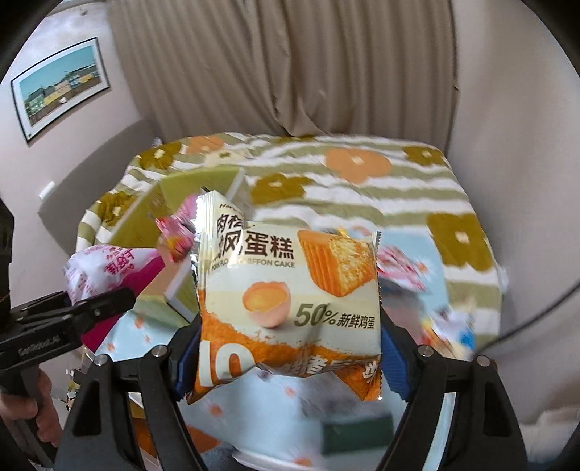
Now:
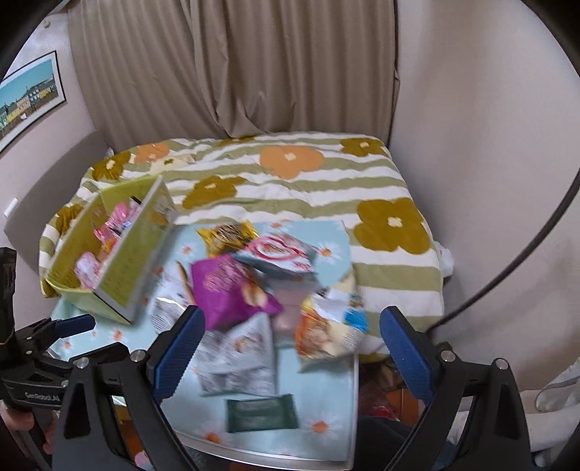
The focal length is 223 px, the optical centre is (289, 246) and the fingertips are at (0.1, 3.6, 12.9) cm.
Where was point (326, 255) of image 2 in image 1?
[423, 271]
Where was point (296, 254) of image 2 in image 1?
[409, 270]
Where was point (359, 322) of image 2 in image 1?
[472, 342]
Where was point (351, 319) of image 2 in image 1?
[466, 342]
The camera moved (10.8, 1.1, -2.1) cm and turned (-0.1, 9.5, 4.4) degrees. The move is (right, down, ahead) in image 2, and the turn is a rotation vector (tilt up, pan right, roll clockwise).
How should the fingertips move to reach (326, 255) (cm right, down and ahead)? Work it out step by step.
Same point in image 1: (423, 271)
Lens distortion: too large to triangulate
Depth by eye: about 38.8 cm
Right of the camera = (x - centre x) * depth / focal length = (326 - 289) * 38.8 / 223 = 6.4 cm
Down from the camera = (y - centre y) * depth / focal length = (255 - 246) * 38.8 / 223 = 1.6 cm
Offset = (right, down, depth) - fingertips = (6.4, 1.6, 38.8) - (0.1, 3.6, 12.9) = (6.3, -2.0, 25.9) cm
Between the fingers? no
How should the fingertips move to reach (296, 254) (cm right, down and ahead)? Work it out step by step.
Same point in image 1: (409, 270)
Lens distortion: too large to triangulate
Depth by eye: about 31.3 cm
Right of the camera = (x - centre x) * depth / focal length = (296 - 289) * 31.3 / 223 = 1.0 cm
Down from the camera = (y - centre y) * depth / focal length = (254 - 246) * 31.3 / 223 = 1.1 cm
Offset = (right, down, depth) - fingertips = (1.0, 1.1, 31.3) - (0.1, 3.6, 12.9) = (0.9, -2.5, 18.4) cm
Between the fingers? no
